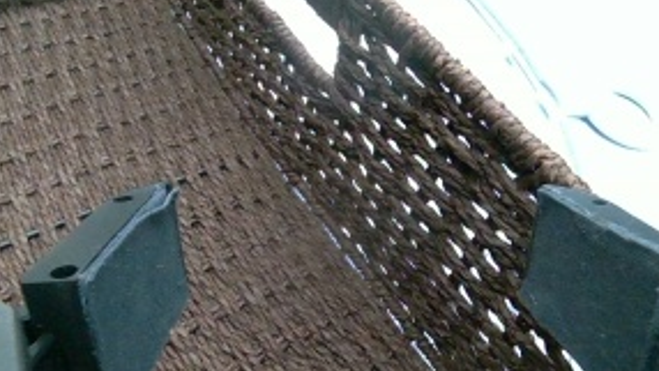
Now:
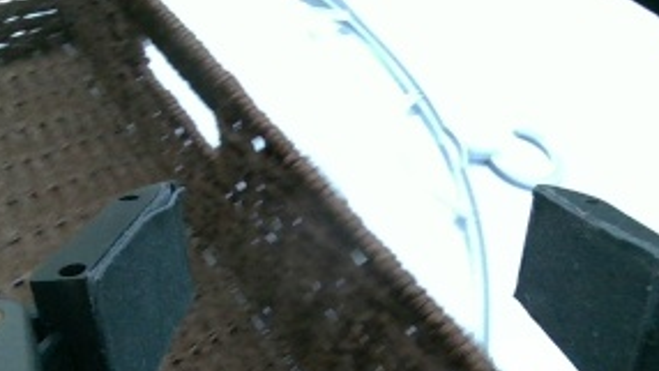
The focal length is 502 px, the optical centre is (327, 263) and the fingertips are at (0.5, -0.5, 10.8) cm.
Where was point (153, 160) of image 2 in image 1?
[242, 94]
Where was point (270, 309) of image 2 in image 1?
[363, 250]
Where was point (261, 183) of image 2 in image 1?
[383, 101]
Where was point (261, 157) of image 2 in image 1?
[394, 68]
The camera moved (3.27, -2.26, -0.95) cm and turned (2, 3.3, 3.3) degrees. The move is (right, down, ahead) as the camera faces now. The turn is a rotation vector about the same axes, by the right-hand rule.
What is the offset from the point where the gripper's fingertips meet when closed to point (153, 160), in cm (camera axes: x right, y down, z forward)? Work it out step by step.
Same point in image 1: (242, 94)
Lens distortion: small
Corrected for the turn = (242, 94) rotated by (-2, -3.3, -3.3) degrees = (204, 117)
Disparity in x = 204 - 153 = 51 px
Pixels from centre = 204 - 327 = -123 px
Depth = (focal length * move right - pixels from centre * move ahead) / disparity = (502 * 3.27 - (-123) * (-0.95)) / 51 = (1641.54 - 116.85) / 51 = 1524.69 / 51 = 29.9 cm
Right of the camera = (x - centre x) * depth / focal length = (153 - 327) * 29.9 / 502 = -10.4 cm
Down from the camera = (y - centre y) * depth / focal length = (160 - 263) * 29.9 / 502 = -6.1 cm
Offset = (right, down, depth) - fingertips = (-10.4, -6.1, 29.9) - (0.5, -0.5, 10.8) = (-10.9, -5.6, 19.1) cm
Between the fingers? no
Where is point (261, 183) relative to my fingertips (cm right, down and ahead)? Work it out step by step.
Same point in image 1: (383, 101)
Lens distortion: small
Corrected for the turn = (383, 101) rotated by (-2, -3.3, -3.3) degrees = (345, 119)
Disparity in x = 345 - 261 = 84 px
Pixels from centre = 345 - 327 = 18 px
Depth = (focal length * move right - pixels from centre * move ahead) / disparity = (502 * 3.27 - 18 * (-0.95)) / 84 = (1641.54 - (-17.1)) / 84 = 1658.64 / 84 = 19.7 cm
Right of the camera = (x - centre x) * depth / focal length = (261 - 327) * 19.7 / 502 = -2.6 cm
Down from the camera = (y - centre y) * depth / focal length = (183 - 263) * 19.7 / 502 = -3.1 cm
Offset = (right, down, depth) - fingertips = (-2.6, -3.1, 19.7) - (0.5, -0.5, 10.8) = (-3.1, -2.6, 8.9) cm
Between the fingers? no
